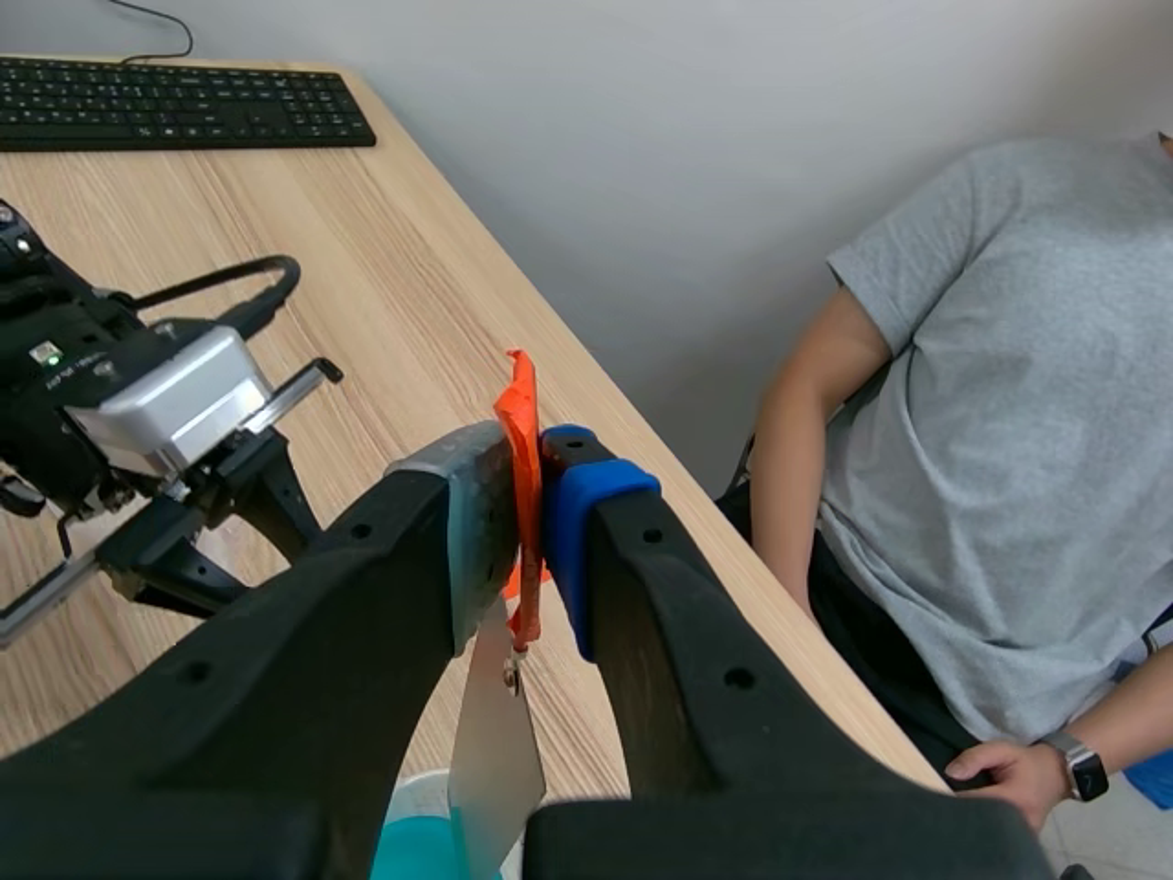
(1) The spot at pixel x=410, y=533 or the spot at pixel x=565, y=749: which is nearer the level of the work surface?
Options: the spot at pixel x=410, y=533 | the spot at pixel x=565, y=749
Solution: the spot at pixel x=565, y=749
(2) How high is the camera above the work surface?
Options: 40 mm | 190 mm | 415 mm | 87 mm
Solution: 415 mm
